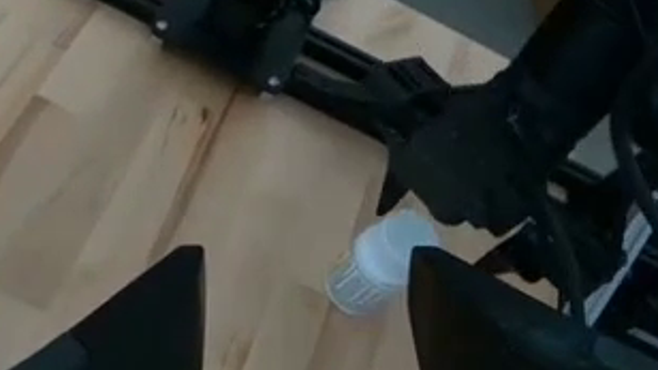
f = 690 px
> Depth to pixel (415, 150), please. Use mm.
Estimated at 413 mm.
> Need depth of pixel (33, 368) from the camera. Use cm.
6.4 cm from the camera.
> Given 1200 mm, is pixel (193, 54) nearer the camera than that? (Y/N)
Y
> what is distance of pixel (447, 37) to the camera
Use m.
It's roughly 0.756 m from the lens.
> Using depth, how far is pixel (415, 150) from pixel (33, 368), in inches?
About 14.2 in, straight-line.
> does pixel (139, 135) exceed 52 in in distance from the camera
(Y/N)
N
